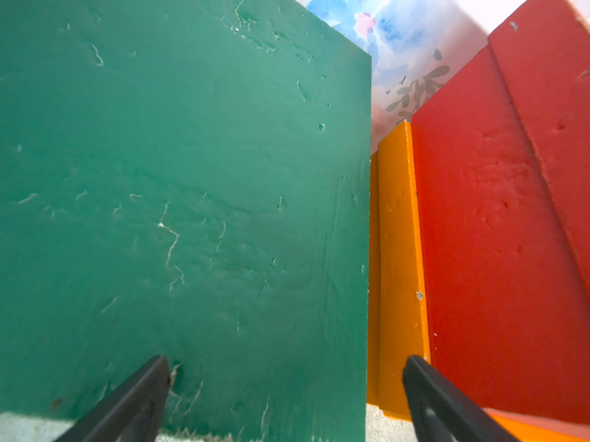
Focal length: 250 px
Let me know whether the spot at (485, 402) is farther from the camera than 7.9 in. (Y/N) N
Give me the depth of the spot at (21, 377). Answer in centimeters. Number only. 7.6
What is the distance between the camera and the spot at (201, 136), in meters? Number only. 0.142
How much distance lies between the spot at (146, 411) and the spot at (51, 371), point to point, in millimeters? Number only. 36
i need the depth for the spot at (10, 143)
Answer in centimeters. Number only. 9.9
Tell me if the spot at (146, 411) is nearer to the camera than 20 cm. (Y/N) Y
